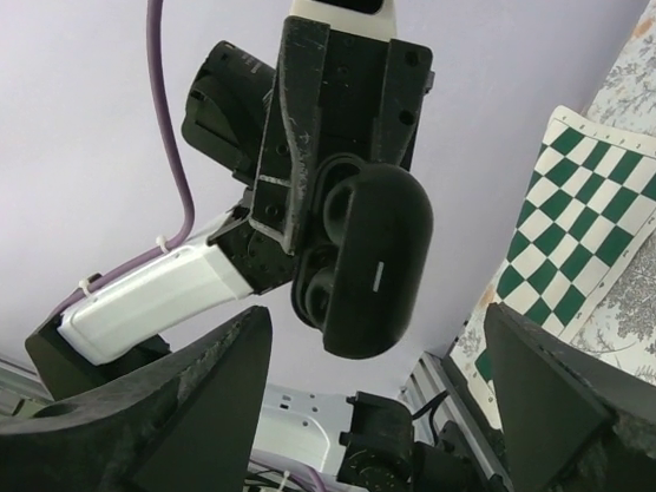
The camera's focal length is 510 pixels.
Give me the range from the camera to the point at (x=424, y=107). (Unit: mm) Reply in plain English. -> Close to 755 mm.
distance from camera to the point at (x=604, y=432)? (Unit: mm) Reply in plain English. -> The camera is 66 mm from the point at (x=604, y=432).
What distance separates the point at (x=430, y=185) from the camera? (Unit: mm) Reply in plain English. -> I'd say 775 mm.
Tell me by how much the point at (x=430, y=135) is farther from the camera than the point at (x=624, y=354). (Unit: mm) Reply in plain English. -> Around 364 mm deeper.
Where along the depth axis is the point at (x=616, y=53), counting from the camera? (Unit: mm) Reply in plain English. -> It's about 741 mm away.
What's the range from the camera to the point at (x=631, y=384)? (Unit: mm) Reply in plain English. -> The camera is 82 mm from the point at (x=631, y=384).
